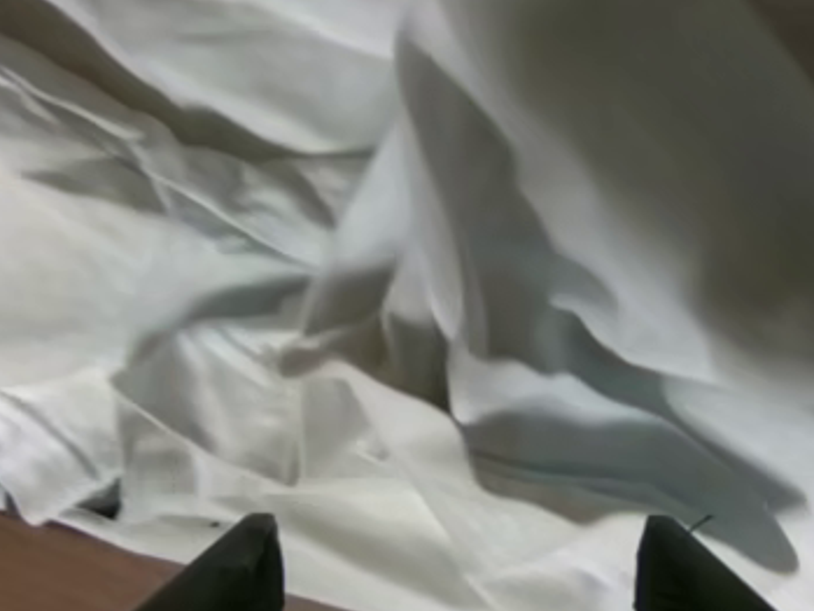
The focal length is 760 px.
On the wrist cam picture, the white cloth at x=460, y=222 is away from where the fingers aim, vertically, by 3.1 centimeters up.
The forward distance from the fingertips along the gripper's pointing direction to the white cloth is 4.4 centimeters.
